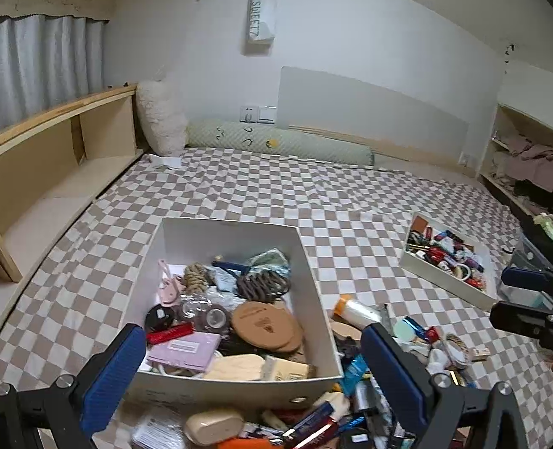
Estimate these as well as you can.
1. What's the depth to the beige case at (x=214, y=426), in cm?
About 22.1 centimetres.
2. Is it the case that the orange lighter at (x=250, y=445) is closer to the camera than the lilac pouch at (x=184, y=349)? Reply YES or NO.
YES.
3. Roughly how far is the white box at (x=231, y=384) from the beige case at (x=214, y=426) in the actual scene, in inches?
About 2.8 inches.
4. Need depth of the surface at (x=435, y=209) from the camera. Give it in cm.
About 92.0 centimetres.
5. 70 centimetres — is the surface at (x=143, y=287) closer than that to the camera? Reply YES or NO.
YES.
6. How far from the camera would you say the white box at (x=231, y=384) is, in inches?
About 8.8 inches.
